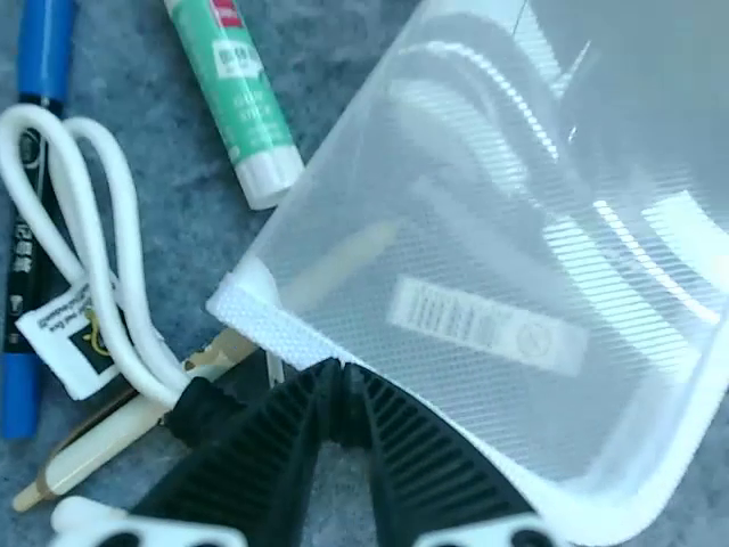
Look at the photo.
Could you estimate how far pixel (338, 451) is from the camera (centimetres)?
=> Maybe 16.5 centimetres.
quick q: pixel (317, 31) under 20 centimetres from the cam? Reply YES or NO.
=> YES
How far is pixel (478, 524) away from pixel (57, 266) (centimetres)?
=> Best guess: 14.5 centimetres.
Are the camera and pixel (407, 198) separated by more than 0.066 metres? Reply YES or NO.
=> YES
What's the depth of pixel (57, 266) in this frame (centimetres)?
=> Looks like 15.9 centimetres.
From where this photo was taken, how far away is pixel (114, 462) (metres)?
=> Depth: 0.160 metres.
